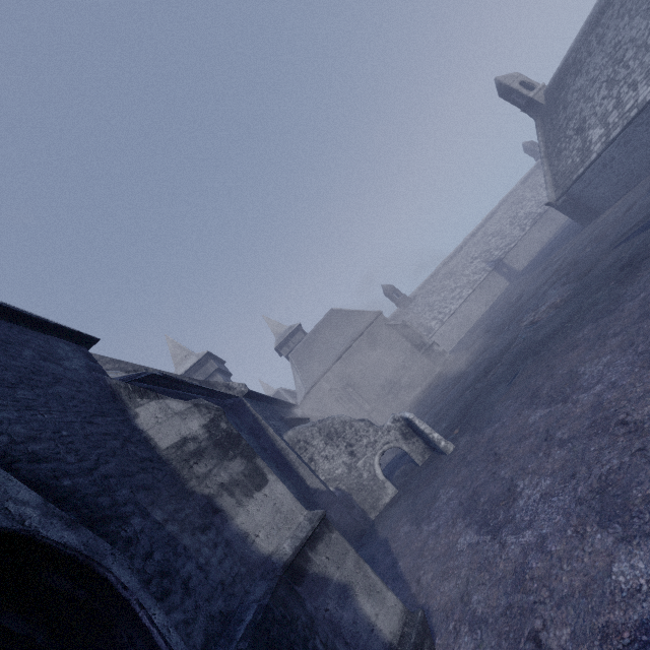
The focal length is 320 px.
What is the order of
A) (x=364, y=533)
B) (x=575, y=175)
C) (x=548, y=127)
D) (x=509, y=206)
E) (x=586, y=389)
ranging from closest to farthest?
(x=586, y=389)
(x=364, y=533)
(x=575, y=175)
(x=548, y=127)
(x=509, y=206)

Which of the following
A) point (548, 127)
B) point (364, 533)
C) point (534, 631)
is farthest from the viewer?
point (548, 127)

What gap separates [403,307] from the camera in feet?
156

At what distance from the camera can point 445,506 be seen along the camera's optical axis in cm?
799

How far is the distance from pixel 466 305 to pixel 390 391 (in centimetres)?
1960

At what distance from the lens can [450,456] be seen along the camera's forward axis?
10453 mm

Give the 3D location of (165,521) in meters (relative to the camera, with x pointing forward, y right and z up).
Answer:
(3.88, -1.91, -2.34)

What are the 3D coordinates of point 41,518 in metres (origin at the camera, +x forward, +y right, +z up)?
(2.40, -2.10, -1.43)

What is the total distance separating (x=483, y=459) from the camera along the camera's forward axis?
8180mm

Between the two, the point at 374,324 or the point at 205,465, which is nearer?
the point at 205,465

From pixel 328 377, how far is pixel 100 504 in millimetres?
26983

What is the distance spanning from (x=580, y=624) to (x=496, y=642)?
1.16m

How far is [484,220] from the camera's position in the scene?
51.7m

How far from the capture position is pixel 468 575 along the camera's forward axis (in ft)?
17.4

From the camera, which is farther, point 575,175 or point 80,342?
point 575,175

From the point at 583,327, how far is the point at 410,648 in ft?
29.7

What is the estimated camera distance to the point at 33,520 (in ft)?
7.70

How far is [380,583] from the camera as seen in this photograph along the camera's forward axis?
5109 millimetres

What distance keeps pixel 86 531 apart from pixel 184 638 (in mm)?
1308

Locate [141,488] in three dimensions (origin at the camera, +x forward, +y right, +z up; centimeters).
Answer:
(404, -228, -203)

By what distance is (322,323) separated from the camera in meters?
33.9

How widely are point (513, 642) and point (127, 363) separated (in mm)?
15225

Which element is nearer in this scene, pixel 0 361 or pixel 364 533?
pixel 0 361
